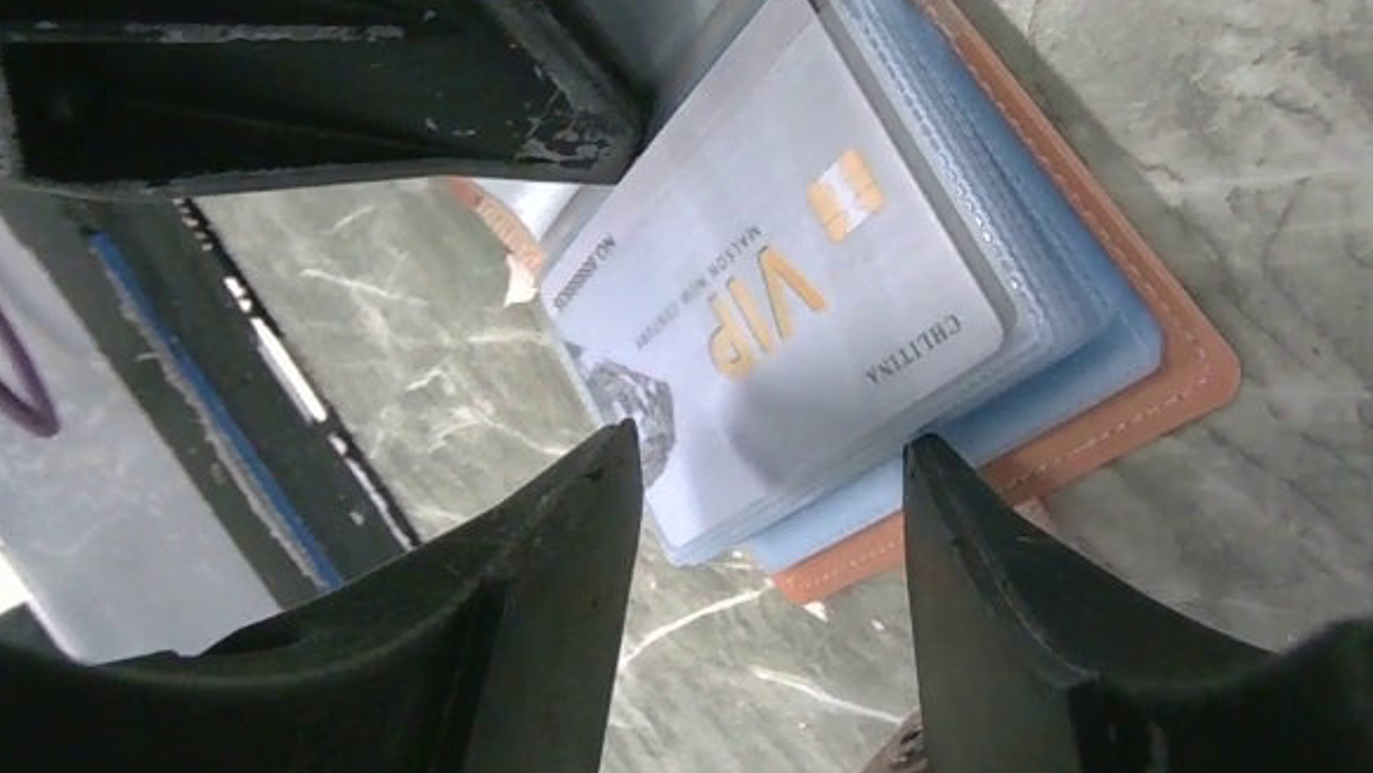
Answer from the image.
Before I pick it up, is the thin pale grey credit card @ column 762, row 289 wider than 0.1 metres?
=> Nope.
